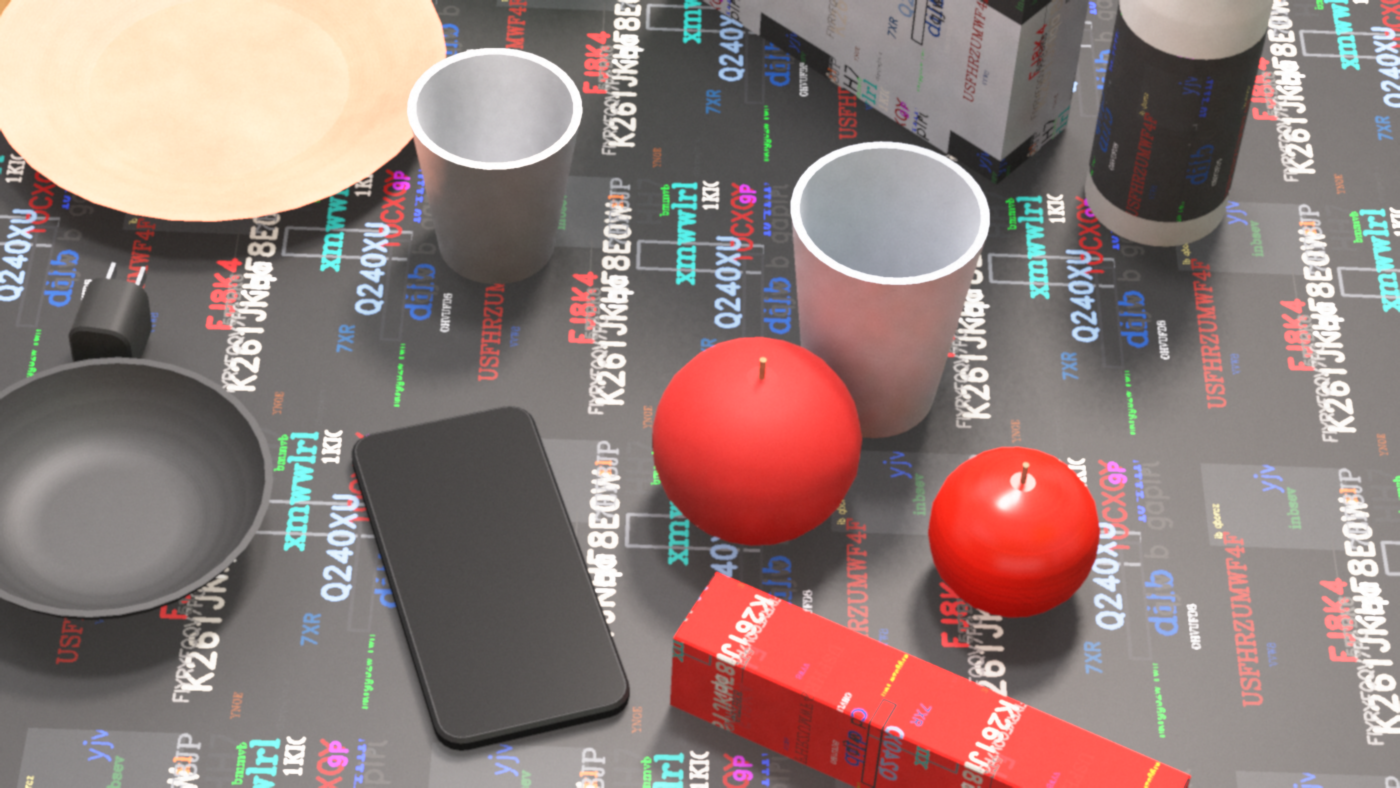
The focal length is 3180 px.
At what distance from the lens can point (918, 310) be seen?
4.074ft

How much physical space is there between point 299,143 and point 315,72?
4.6cm

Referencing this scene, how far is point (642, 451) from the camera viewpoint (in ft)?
4.271

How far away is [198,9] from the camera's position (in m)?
1.461

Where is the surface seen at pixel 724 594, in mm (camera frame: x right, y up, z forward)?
(9, -76, 1199)

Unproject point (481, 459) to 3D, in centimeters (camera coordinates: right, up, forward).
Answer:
(-8.8, -2.6, 128.5)

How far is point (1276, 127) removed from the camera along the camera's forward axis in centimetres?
144.3

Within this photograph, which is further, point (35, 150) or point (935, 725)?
point (35, 150)

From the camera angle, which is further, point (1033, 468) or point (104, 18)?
point (104, 18)

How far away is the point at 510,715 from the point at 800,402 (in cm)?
16.3

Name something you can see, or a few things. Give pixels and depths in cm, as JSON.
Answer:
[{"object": "bowl", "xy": [124, 487], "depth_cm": 127.4}]

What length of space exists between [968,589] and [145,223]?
1.325ft

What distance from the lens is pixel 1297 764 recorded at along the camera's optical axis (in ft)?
3.976

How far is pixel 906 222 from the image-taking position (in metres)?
1.297

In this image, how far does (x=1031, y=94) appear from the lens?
1386 millimetres

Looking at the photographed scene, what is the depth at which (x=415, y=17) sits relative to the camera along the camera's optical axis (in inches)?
56.78

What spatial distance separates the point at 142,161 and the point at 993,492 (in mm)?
423
